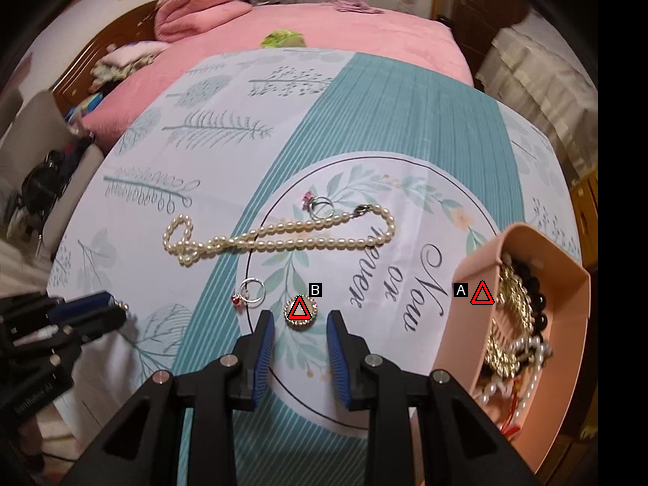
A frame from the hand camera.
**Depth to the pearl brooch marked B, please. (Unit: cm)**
13.2 centimetres

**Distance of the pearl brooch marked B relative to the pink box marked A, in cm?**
10.4 centimetres

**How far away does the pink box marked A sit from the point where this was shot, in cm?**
8.9 centimetres

